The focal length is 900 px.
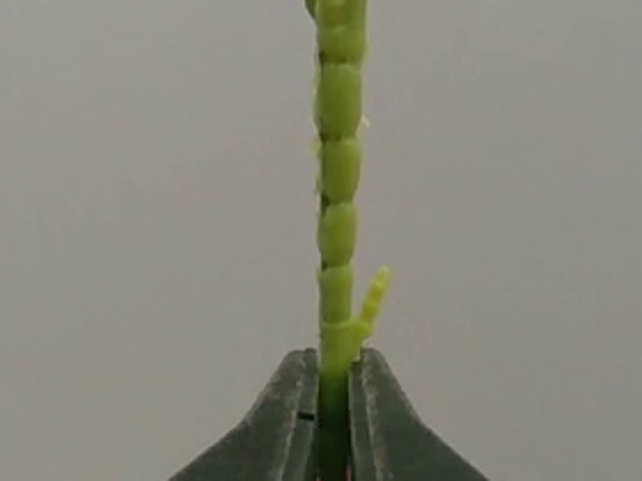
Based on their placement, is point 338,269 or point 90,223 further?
point 90,223

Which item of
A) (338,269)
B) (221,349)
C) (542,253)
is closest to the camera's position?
(338,269)

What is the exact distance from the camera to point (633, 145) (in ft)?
1.710

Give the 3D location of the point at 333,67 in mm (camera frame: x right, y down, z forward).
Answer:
(2, -23, 120)

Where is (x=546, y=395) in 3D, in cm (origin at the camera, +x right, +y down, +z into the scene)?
(14.6, 10.0, 57.7)

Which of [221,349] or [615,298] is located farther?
[221,349]

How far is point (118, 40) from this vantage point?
0.552 metres

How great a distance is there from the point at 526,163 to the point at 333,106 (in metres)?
0.433

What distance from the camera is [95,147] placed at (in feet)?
1.886

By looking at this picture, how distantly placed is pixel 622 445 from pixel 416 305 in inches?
6.43

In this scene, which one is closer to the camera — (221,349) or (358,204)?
(358,204)

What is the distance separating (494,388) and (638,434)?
0.097m

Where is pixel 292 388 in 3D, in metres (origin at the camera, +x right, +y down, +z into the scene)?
(-0.004, 0.020, 0.122)

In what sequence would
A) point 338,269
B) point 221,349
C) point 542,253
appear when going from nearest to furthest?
point 338,269 → point 542,253 → point 221,349

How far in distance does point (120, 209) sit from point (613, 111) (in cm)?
31.0

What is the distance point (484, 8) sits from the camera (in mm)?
512

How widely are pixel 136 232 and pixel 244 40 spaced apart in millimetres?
144

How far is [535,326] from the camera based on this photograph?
1.856 ft

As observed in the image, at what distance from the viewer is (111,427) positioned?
628 mm

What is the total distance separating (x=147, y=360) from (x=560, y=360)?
0.894 feet

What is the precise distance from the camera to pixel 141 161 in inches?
22.58

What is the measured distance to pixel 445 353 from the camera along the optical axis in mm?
580

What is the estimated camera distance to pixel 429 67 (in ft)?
1.730
